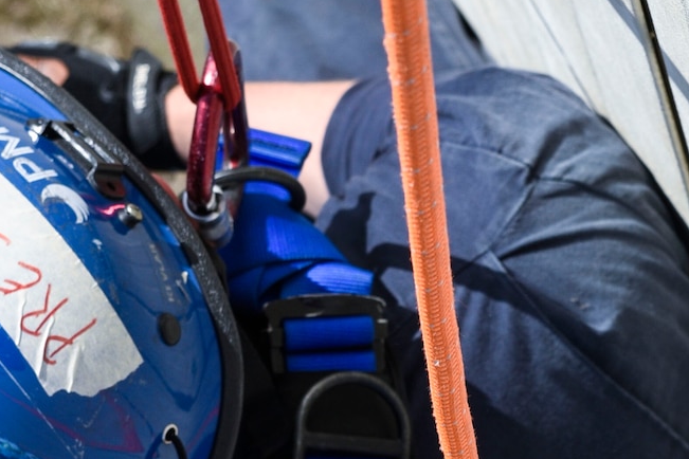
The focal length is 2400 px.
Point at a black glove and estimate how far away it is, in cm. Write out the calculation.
Position in the image: (119, 96)
Edges: (17, 41), (180, 160)
Size in pixels = √((180 - 17)² + (160 - 41)²) = 202 px
Actual size ≈ 12.7 cm
Distance from the camera = focal length · actual size / size in pixels = 2400 · 12.7 / 202 = 150.9 cm
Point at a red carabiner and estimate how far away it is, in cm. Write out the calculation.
Position in the image: (207, 136)
Edges: (199, 221), (231, 43)
Size in pixels = √((231 - 199)² + (221 - 43)²) = 181 px
Actual size ≈ 8.8 cm
Distance from the camera = focal length · actual size / size in pixels = 2400 · 8.8 / 181 = 116.7 cm
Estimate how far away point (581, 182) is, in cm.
118.4
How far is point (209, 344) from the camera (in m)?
1.12
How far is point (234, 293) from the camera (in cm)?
115.5
